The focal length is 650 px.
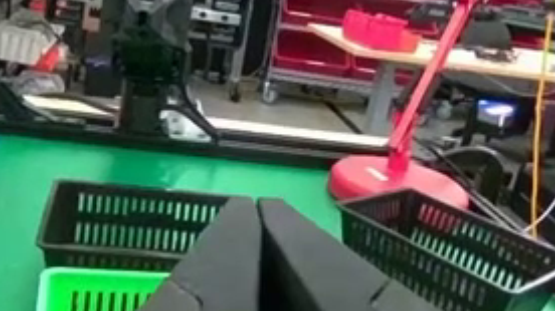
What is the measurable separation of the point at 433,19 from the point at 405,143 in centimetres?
284.3

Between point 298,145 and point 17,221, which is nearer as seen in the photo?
point 17,221

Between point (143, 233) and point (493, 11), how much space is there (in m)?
3.396

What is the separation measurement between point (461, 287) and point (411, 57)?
6.868ft

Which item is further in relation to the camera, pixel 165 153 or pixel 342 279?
pixel 165 153

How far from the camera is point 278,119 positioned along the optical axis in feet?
13.234

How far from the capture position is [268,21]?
429.4 cm

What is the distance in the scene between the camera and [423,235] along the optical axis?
0.610 m

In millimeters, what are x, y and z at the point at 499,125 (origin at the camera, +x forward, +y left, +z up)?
(3758, -1196, 171)

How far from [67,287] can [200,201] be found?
16.9 centimetres

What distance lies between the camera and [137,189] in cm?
49.8

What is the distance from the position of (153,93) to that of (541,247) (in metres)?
0.423

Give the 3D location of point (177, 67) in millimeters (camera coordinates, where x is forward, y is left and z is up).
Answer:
(727, 113, 100)

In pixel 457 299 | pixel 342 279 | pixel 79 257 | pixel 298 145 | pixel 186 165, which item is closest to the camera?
pixel 342 279

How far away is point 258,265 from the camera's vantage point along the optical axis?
81 millimetres

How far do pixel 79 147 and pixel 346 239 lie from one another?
1.077ft

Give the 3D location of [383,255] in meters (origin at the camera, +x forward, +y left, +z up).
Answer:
(0.526, -0.079, -0.077)

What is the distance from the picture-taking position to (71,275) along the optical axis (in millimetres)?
356

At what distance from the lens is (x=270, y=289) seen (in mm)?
89

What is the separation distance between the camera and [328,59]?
4.425 meters

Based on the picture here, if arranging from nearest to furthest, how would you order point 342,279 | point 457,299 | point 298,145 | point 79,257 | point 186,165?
1. point 342,279
2. point 79,257
3. point 457,299
4. point 186,165
5. point 298,145

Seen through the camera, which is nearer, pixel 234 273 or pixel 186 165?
pixel 234 273

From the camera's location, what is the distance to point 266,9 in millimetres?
4273
